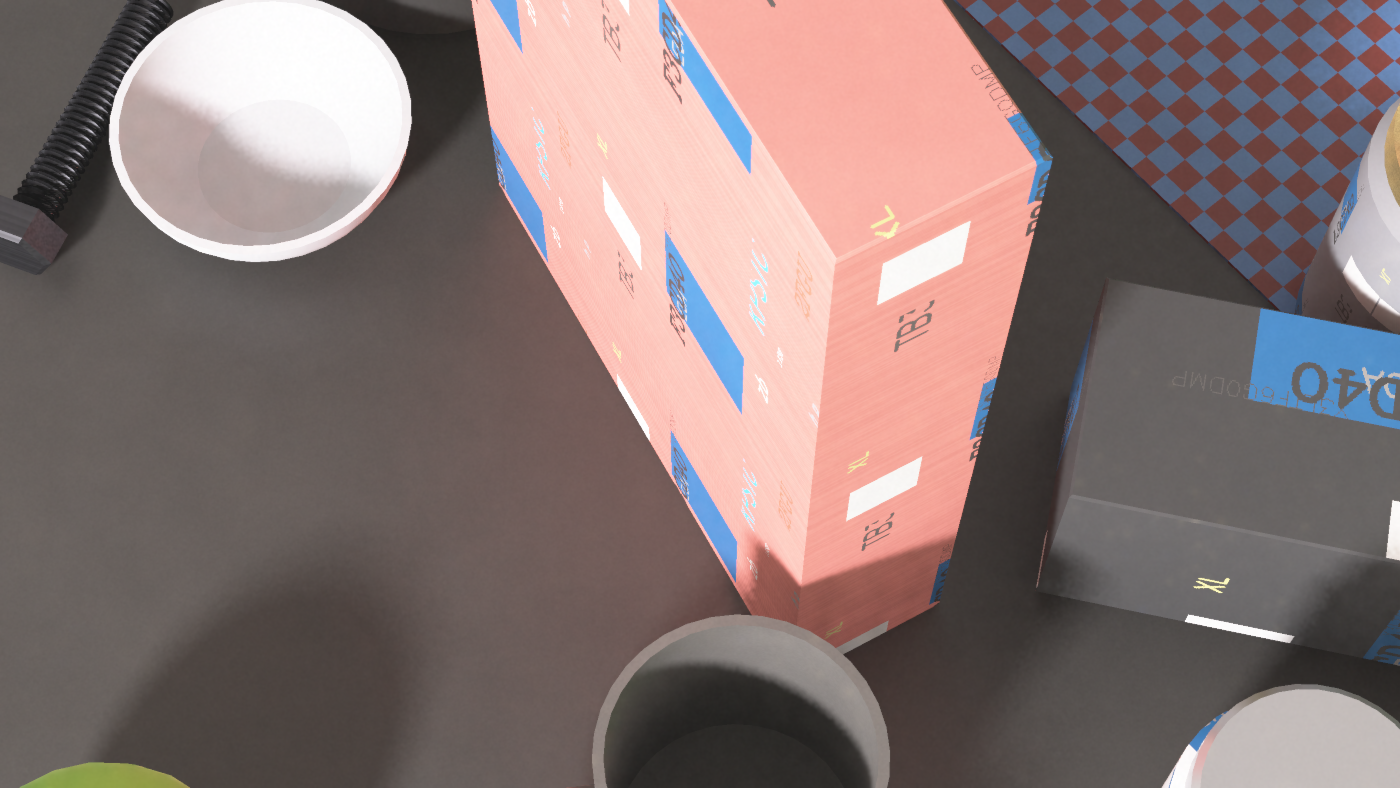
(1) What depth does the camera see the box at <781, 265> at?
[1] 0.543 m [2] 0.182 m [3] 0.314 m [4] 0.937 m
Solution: [1] 0.543 m
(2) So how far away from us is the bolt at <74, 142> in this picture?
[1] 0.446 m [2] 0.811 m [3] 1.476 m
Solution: [2] 0.811 m
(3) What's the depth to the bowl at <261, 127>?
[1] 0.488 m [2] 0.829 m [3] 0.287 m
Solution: [2] 0.829 m
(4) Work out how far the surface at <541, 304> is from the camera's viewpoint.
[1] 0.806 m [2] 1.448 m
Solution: [1] 0.806 m
